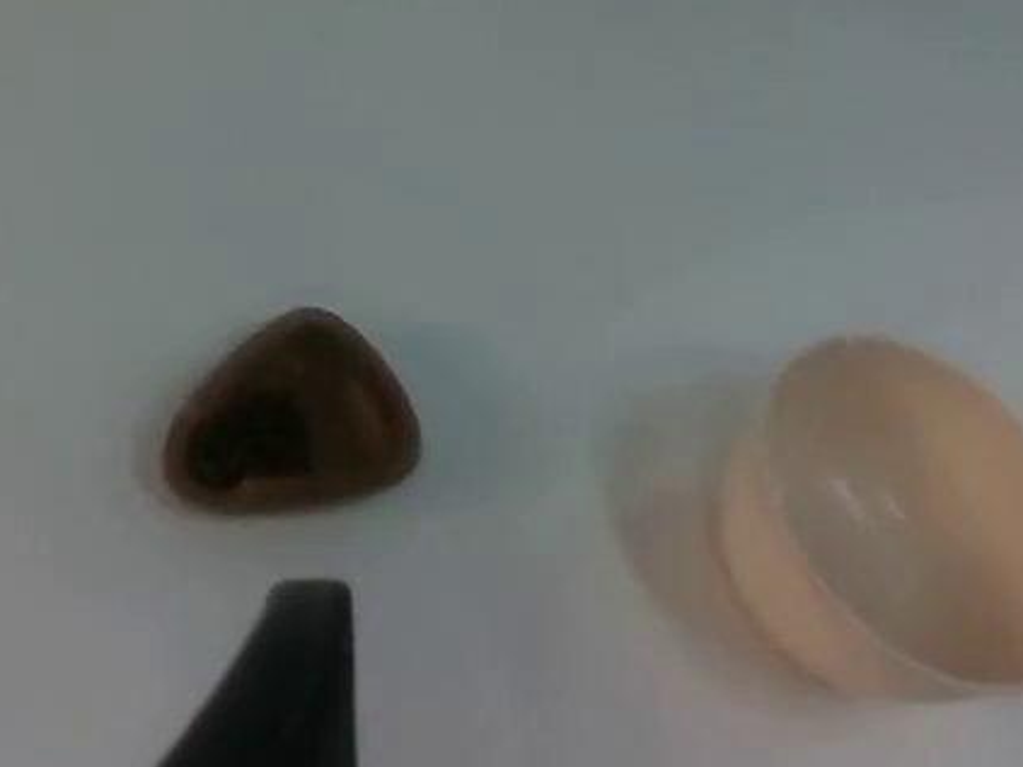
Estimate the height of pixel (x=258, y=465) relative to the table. ~0.7 inches.
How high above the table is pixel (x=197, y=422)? ~0.7 inches.
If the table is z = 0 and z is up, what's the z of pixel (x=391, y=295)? ~0.0 inches.
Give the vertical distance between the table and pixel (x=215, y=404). ~0.8 inches.
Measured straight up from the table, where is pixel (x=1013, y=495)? ~2.0 inches.
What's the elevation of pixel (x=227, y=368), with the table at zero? ~0.7 inches.
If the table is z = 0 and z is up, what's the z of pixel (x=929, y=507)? ~0.9 inches.
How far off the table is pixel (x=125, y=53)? ~0.0 inches.
